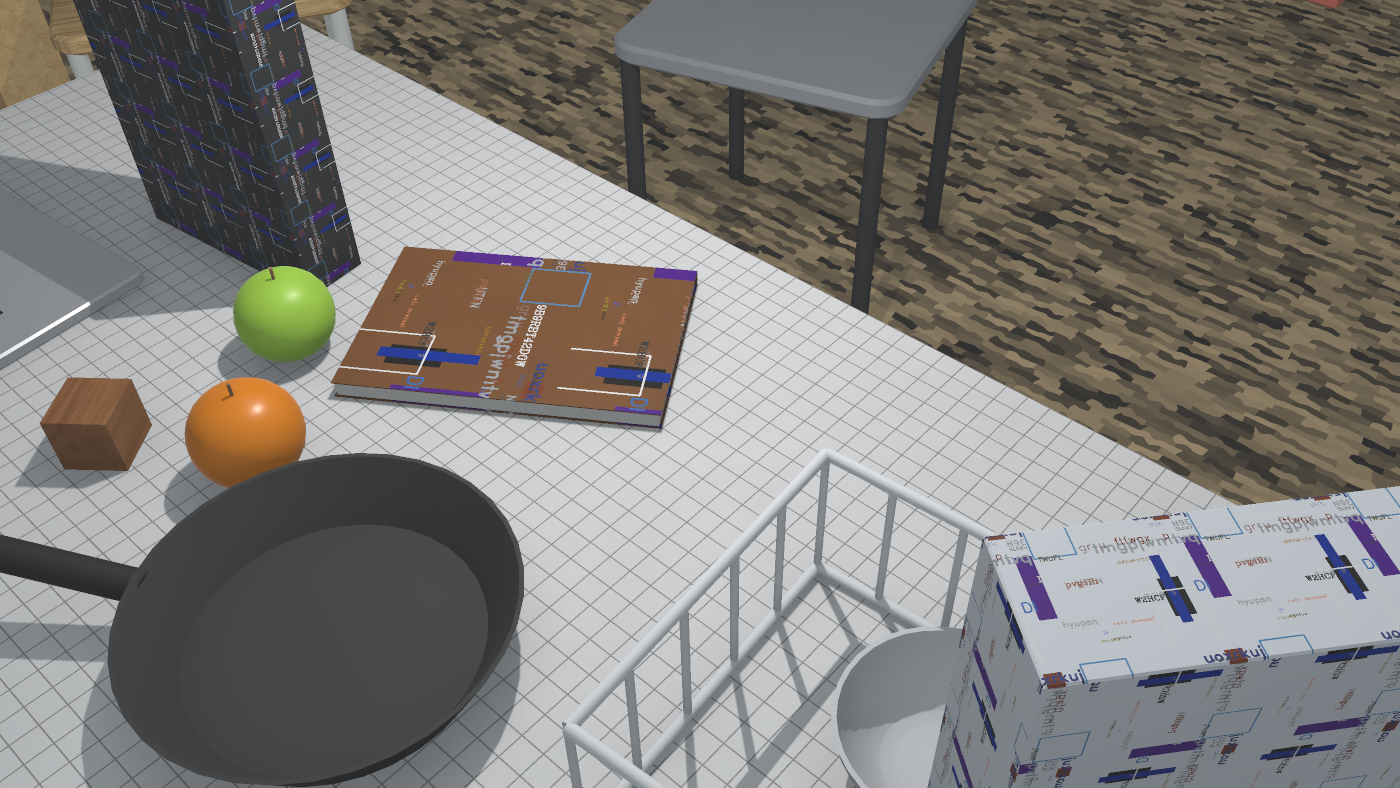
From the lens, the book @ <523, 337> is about 94.9 cm away.
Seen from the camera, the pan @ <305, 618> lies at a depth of 77.3 cm.
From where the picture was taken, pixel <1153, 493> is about 84.4 cm away.
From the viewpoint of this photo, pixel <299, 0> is 187.8 cm away.
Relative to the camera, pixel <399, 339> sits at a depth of 94.9 cm.
